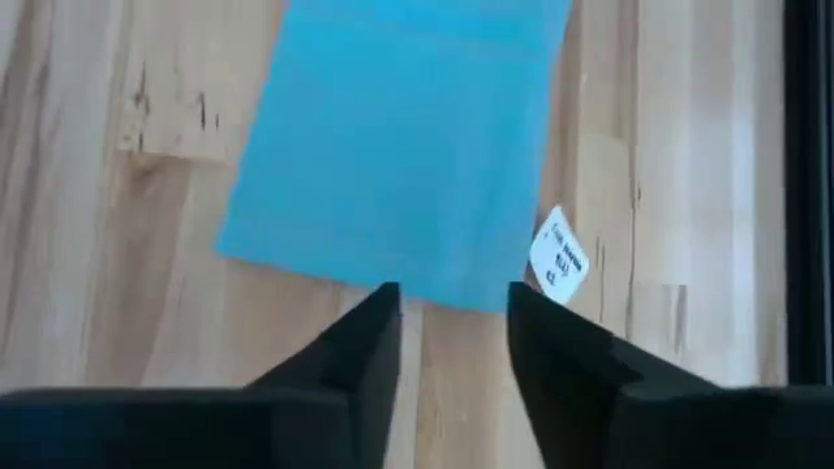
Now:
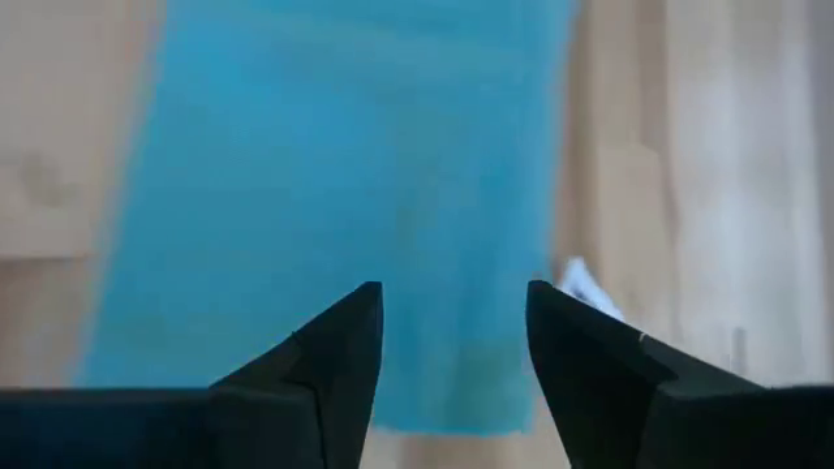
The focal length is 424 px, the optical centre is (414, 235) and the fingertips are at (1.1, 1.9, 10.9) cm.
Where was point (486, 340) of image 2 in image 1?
[492, 249]
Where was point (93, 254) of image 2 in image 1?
[230, 163]
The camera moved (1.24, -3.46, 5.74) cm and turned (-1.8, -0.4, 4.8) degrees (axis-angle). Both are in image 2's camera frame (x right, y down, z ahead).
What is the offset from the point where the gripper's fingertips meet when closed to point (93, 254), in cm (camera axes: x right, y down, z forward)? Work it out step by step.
Same point in image 1: (230, 163)
Lens distortion: small
With the camera's turn undone = (230, 163) rotated by (1.8, 0.4, -4.8) degrees = (227, 165)
Parallax in x = 227 - 93 = 134 px
Pixels from centre = 227 - 414 = -187 px
Depth = (focal length * move right - pixels from centre * move ahead) / parallax = (424 * 1.24 - (-187) * 5.74) / 134 = (525.76 - (-1073.38)) / 134 = 1599.14 / 134 = 11.9 cm
Right of the camera: about -9.2 cm
Down from the camera: about 0.6 cm
Offset = (right, down, depth) - fingertips = (-9.2, 0.6, 11.9) - (1.1, 1.9, 10.9) = (-10.3, -1.3, 1.0) cm
Is that point where the fingertips would close? no
